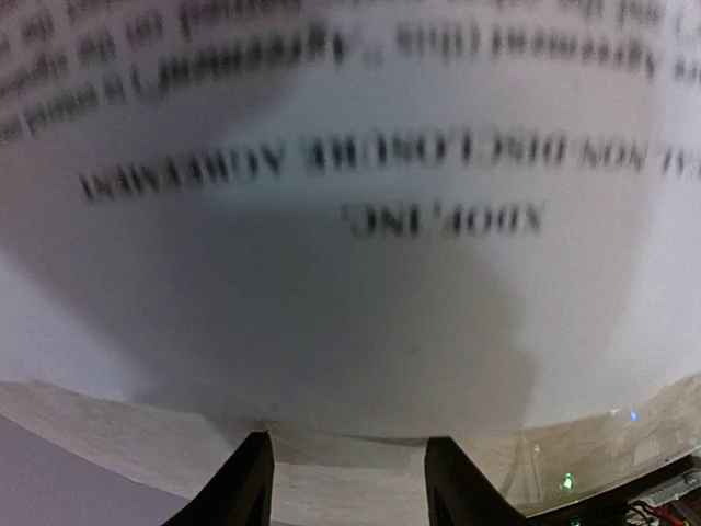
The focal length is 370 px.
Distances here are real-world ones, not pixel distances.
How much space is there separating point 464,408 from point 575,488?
0.16 metres

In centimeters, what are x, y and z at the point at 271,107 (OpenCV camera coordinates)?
(-0.8, -1.6, 3.8)

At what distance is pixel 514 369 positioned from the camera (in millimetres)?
69

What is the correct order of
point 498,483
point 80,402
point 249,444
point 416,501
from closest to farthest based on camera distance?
point 249,444 < point 80,402 < point 498,483 < point 416,501

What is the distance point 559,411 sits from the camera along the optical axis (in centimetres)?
8.3

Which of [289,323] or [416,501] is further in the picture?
[416,501]

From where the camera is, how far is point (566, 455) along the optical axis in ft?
0.36

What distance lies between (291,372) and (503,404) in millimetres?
51

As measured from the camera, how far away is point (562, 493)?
0.17 meters

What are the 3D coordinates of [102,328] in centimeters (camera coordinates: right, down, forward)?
(-5.5, 1.6, 7.0)

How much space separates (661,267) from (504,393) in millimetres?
44

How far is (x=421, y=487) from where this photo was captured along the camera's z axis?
0.13 m

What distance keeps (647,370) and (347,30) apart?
0.328ft

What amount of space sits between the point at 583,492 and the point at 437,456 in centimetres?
18.3

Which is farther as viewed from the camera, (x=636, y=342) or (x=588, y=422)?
(x=588, y=422)

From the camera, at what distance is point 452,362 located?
6.8cm

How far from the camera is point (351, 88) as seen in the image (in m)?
0.04

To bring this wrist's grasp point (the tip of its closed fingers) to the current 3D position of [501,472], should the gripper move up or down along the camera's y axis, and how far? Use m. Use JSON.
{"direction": "down", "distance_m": 0.031}

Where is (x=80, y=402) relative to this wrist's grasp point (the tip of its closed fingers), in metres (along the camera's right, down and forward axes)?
(-0.100, 0.001, 0.015)

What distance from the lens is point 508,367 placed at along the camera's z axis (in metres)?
0.07

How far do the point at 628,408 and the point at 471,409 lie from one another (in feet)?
0.19

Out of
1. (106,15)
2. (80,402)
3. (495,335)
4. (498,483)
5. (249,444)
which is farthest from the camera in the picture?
(498,483)

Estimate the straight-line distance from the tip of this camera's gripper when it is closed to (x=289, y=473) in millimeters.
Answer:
53

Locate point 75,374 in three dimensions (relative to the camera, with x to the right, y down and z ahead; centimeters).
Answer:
(-8.4, 3.6, 9.0)

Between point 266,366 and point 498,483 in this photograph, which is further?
point 498,483

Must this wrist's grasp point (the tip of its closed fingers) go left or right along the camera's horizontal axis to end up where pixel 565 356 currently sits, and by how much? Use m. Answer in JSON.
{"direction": "right", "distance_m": 0.045}

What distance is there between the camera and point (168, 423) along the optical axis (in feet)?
0.34
